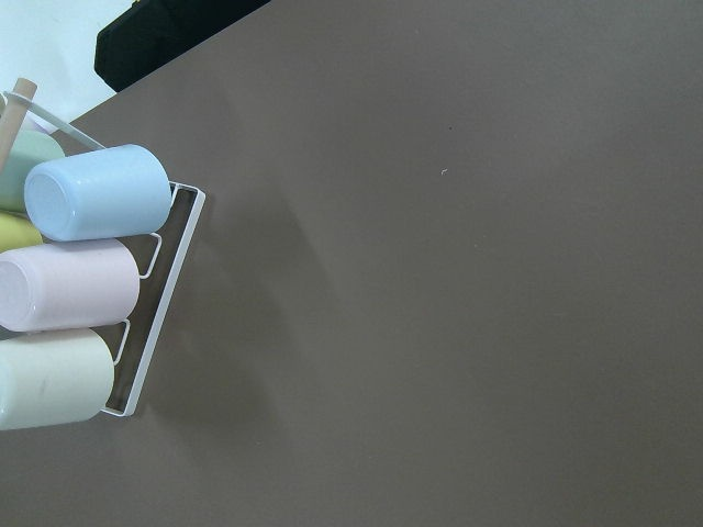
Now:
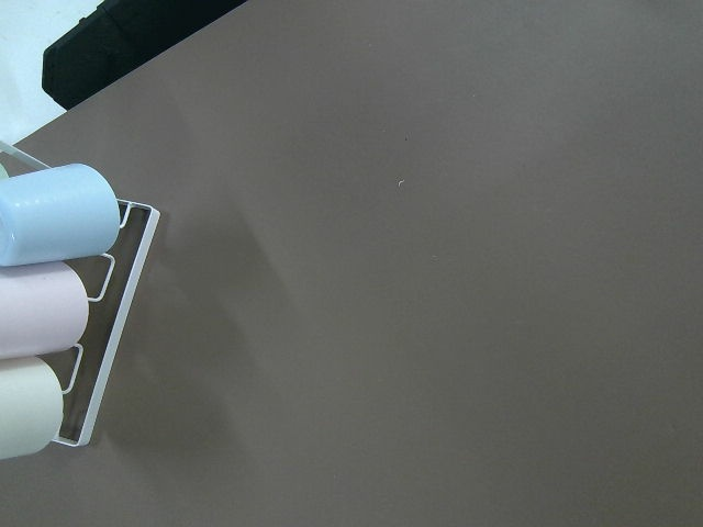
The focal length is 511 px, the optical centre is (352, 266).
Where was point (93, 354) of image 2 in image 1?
[139, 329]
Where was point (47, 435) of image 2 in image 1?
[98, 404]
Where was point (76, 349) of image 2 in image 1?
[124, 324]
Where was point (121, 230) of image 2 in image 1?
[170, 210]
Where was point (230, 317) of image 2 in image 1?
[271, 299]
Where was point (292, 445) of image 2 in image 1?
[329, 425]
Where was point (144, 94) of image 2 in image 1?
[192, 78]
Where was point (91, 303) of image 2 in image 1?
[141, 280]
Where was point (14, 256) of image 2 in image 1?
[73, 231]
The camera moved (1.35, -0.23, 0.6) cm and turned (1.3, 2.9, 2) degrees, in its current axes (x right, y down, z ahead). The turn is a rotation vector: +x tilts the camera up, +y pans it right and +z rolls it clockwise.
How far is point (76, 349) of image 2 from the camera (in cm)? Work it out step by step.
In image 1: (124, 324)
Lens distortion: small
Corrected for the turn = (124, 324) rotated by (-1.3, -2.9, -2) degrees = (94, 346)
Parallax in x = 94 - 76 = 18 px
Pixels from centre = 94 - 352 = -258 px
Depth = (focal length · move right - pixels from centre · move ahead) / parallax = (511 · 1.35 - (-258) · 0.6) / 18 = (689.85 - (-154.8)) / 18 = 844.65 / 18 = 46.9 cm
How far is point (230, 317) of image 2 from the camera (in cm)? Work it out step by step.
In image 1: (271, 299)
Lens distortion: small
Corrected for the turn = (271, 299) rotated by (-1.3, -2.9, -2) degrees = (246, 314)
Parallax in x = 246 - 230 = 16 px
Pixels from centre = 246 - 352 = -106 px
Depth = (focal length · move right - pixels from centre · move ahead) / parallax = (511 · 1.35 - (-106) · 0.6) / 16 = (689.85 - (-63.6)) / 16 = 753.45 / 16 = 47.1 cm
